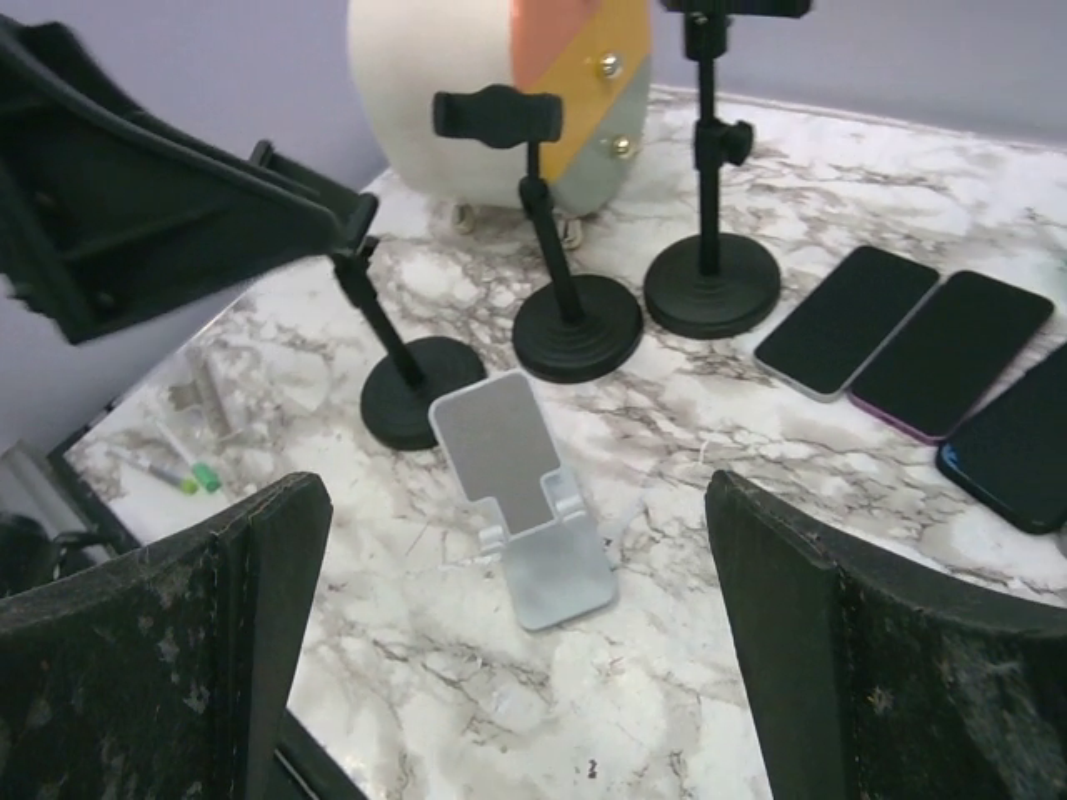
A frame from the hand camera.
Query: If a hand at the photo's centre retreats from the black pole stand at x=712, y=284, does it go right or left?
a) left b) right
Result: a
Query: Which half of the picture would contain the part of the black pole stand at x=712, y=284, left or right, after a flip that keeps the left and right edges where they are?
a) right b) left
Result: a
